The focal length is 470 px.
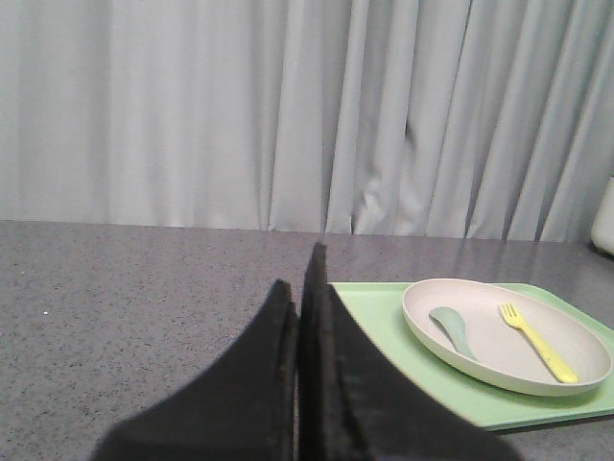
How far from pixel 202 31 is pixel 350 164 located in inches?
13.09

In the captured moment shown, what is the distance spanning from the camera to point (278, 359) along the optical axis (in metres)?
0.079

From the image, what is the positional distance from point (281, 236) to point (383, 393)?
2.487 ft

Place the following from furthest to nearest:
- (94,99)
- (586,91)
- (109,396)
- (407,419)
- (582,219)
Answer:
(582,219), (586,91), (94,99), (109,396), (407,419)

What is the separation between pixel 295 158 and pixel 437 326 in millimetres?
381

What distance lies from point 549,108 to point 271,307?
38.55 inches

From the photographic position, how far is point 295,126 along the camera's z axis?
2.596ft

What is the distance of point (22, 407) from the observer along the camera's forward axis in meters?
0.357

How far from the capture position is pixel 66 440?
334 mm

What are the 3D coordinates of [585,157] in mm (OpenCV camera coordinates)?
(587, -108, 1002)

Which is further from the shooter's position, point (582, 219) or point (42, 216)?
point (582, 219)

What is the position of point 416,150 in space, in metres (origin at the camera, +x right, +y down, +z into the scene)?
(0.209, -0.113, 0.902)

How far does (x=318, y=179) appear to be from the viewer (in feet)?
2.768

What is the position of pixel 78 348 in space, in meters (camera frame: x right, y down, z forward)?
(-0.212, 0.128, 0.437)

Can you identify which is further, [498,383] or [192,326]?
[192,326]

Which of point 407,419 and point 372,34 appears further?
point 372,34

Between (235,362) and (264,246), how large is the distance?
69.2 cm

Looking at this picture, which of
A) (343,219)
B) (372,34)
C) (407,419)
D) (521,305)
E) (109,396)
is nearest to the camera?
(407,419)

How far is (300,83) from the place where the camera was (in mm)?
769

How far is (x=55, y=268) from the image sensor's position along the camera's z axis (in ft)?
1.915

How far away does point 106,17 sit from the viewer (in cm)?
67.7

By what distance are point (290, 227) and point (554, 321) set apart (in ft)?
1.459

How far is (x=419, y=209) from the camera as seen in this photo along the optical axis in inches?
36.70
